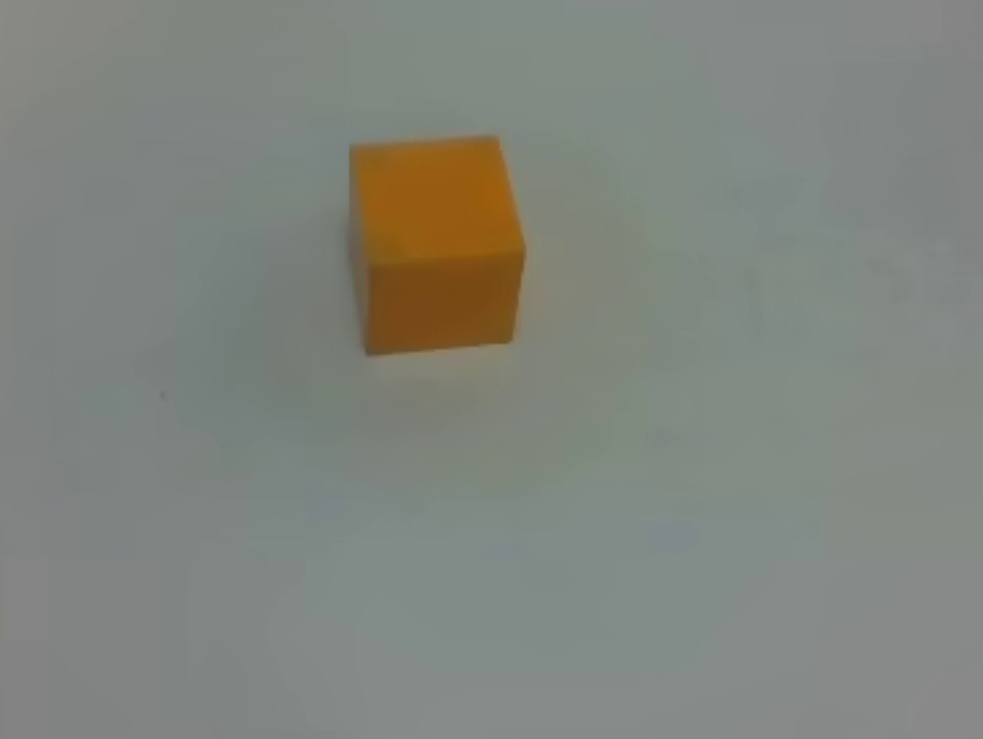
Input: Please report the distance between the lens and the small matte orange cube seen at [439, 248]. Measure in centimetres. Answer in JSON.
Output: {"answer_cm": 37.5}
Input: Judging by the image, how wide do you think the small matte orange cube seen at [439, 248] is? Measure in centimetres. Answer in JSON.
Output: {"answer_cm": 3.9}
